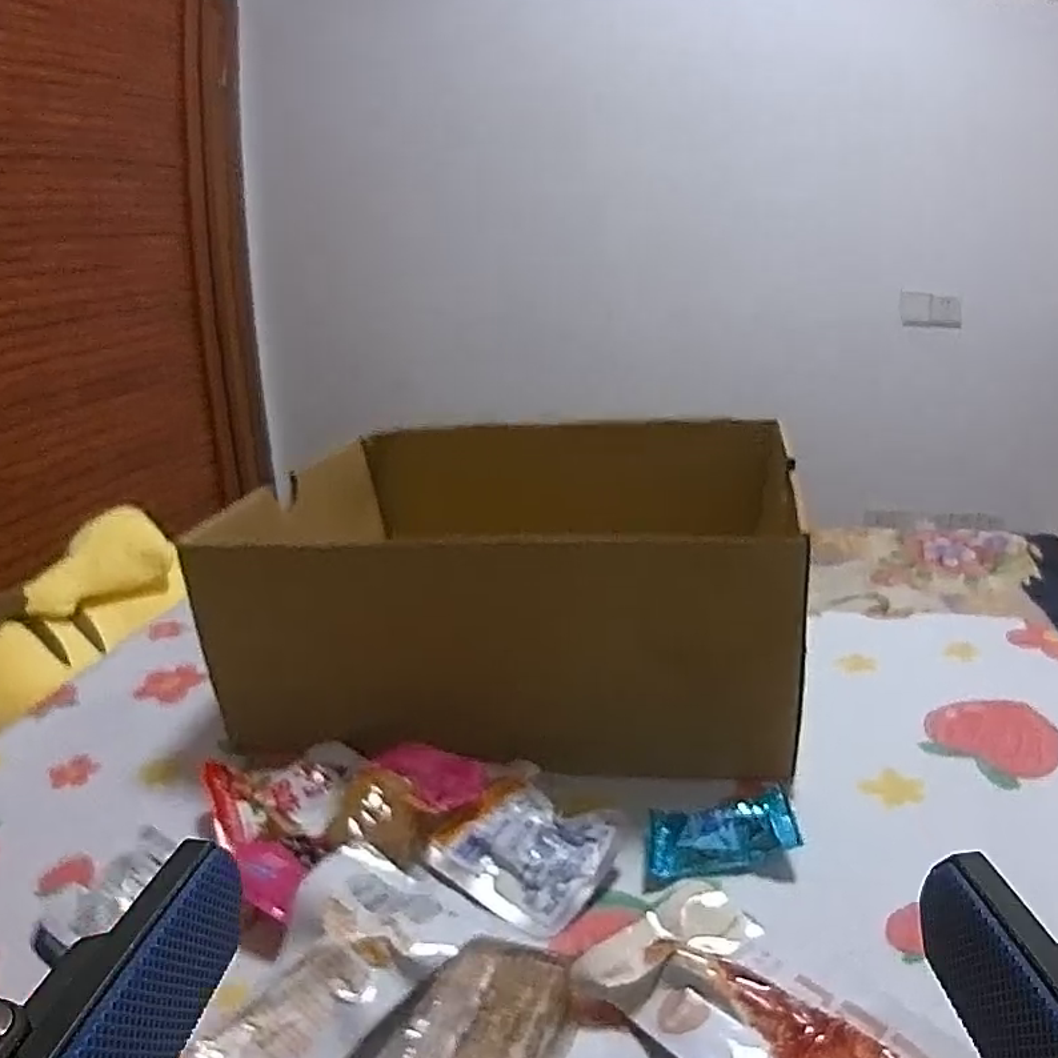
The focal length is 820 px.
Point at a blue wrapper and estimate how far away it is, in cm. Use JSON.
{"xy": [718, 838], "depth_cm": 32.0}
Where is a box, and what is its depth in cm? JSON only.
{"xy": [585, 598], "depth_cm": 34.7}
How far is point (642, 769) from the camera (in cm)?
38.3
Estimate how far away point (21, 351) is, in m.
0.880
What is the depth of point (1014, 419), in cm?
200.1
